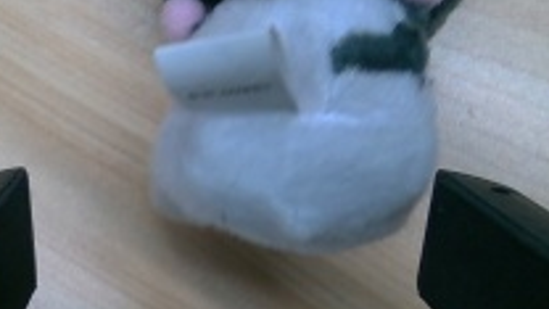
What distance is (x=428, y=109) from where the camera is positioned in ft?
0.340

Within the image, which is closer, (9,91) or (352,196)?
(352,196)

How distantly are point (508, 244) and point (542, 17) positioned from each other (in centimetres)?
8.9

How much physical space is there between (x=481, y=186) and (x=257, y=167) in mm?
35

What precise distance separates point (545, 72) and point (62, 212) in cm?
12.3

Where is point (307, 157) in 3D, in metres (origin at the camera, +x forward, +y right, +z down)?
(0.093, 0.005, 0.000)

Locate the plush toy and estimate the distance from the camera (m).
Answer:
[310, 38], 0.094 m

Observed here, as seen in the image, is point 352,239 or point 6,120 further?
point 6,120

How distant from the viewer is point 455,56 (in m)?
0.151

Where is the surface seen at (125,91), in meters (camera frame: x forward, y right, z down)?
(0.142, -0.038, -0.016)

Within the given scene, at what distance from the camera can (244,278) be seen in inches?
5.51

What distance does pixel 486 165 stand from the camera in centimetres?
14.9

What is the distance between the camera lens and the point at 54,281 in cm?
13.6

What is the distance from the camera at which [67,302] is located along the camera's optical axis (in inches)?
5.33

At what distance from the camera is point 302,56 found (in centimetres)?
9.2

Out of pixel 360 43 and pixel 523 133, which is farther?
pixel 523 133

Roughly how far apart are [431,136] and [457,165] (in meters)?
0.048

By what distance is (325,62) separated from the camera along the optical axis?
0.093 meters
